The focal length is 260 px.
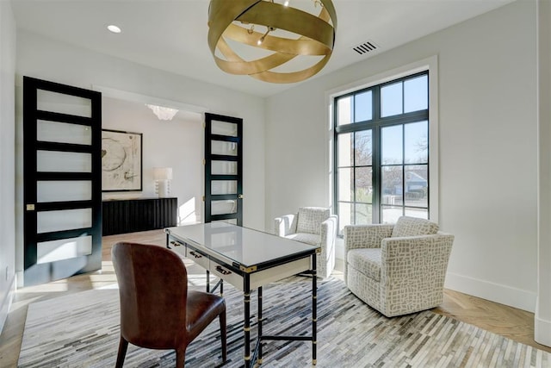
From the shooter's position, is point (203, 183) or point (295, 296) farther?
point (203, 183)

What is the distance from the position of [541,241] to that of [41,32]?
5359mm

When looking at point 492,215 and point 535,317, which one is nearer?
point 535,317

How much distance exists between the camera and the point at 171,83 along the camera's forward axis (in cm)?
419

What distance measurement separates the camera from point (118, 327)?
219 cm

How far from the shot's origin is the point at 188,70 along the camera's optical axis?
4.09 metres

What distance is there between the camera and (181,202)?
7184 mm

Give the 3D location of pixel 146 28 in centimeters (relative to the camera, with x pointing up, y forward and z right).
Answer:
(177, 297, -147)

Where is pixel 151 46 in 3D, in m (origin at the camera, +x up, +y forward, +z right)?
(1.77, 3.37, -1.61)

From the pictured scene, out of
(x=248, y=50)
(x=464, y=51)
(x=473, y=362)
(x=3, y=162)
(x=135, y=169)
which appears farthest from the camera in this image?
(x=135, y=169)

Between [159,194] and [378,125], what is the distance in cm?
544

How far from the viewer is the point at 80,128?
342 cm

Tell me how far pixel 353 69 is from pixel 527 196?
2578 millimetres

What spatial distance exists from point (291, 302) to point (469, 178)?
228cm

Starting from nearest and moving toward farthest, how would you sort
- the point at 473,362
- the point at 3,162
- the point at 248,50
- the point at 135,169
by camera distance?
the point at 473,362
the point at 3,162
the point at 248,50
the point at 135,169

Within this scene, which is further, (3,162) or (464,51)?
(464,51)

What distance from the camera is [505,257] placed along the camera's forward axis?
2.56 metres

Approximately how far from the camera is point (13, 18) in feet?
9.11

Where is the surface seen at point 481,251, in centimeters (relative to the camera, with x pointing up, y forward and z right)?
(-70, 271, 214)

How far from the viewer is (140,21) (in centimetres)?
283

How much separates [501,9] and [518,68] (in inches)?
25.0

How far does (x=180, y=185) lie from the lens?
23.7ft

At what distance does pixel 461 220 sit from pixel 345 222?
1.55 metres
